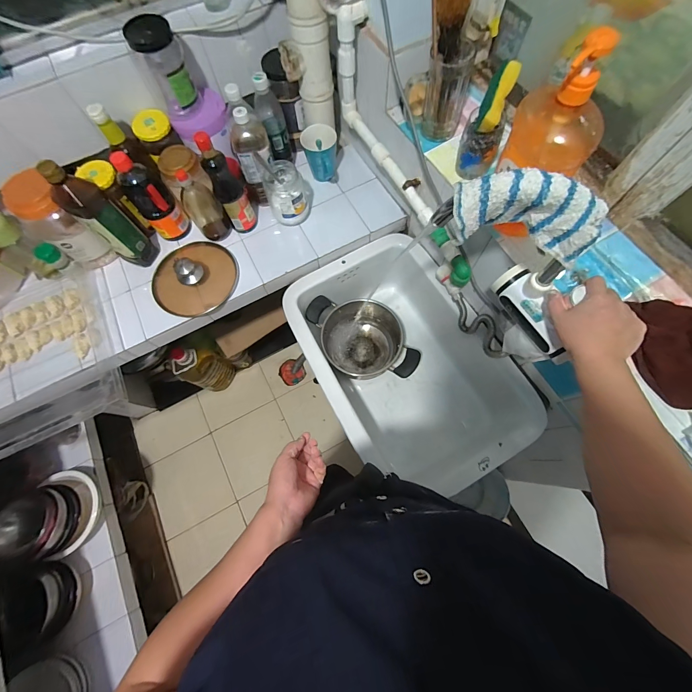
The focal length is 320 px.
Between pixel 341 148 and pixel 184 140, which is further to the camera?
pixel 341 148

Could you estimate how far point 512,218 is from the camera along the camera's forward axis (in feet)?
1.262

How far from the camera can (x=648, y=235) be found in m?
0.494

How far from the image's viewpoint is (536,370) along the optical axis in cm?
66.1

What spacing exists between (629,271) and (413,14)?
56.7 centimetres

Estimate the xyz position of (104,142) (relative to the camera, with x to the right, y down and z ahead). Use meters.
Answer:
(-0.545, -0.459, 0.714)

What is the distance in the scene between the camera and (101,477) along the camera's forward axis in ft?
3.235

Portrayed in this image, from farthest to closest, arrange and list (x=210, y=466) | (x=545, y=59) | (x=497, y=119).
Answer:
(x=210, y=466) → (x=545, y=59) → (x=497, y=119)

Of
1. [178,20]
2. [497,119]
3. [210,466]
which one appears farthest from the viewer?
[210,466]

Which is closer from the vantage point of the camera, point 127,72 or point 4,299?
point 127,72

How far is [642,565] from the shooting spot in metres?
0.270

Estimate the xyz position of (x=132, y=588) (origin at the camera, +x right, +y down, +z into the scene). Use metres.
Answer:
(-0.611, 0.694, 0.904)

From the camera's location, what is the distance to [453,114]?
61.5 centimetres

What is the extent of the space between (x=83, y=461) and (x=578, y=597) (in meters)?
1.256

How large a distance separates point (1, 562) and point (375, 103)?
1.425m

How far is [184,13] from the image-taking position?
2.194ft

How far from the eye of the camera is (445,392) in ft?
2.778

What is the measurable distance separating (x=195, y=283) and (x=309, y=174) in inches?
17.27

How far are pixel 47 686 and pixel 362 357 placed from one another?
105.5cm

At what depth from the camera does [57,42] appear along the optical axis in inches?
25.20

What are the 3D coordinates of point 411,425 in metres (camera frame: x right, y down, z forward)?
(0.174, 0.212, 0.840)

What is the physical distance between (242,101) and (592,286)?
0.784 m
